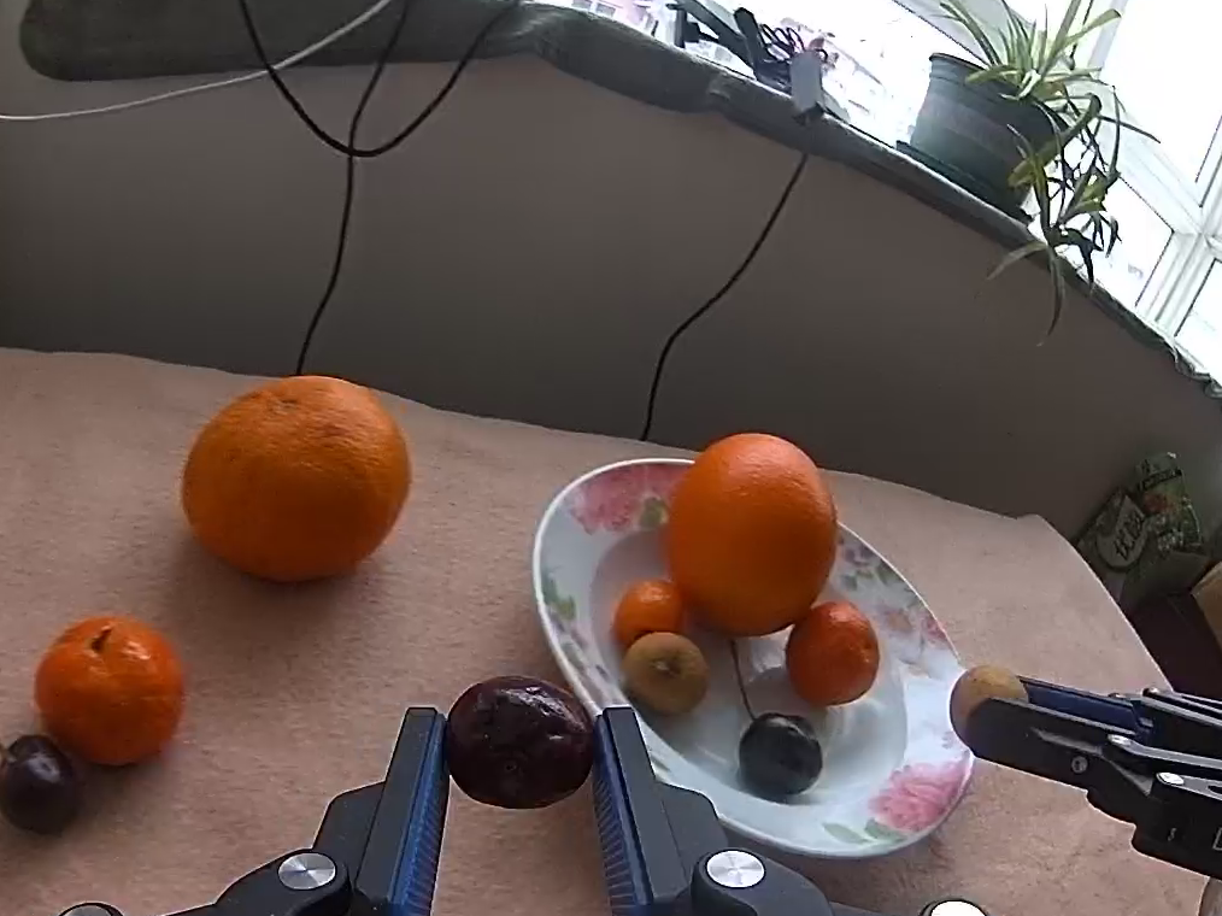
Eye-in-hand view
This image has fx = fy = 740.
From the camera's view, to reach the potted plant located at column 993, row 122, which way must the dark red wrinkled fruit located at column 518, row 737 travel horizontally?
right
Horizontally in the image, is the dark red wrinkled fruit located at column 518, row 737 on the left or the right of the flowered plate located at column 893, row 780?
left
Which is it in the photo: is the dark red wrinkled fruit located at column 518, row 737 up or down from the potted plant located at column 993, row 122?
down
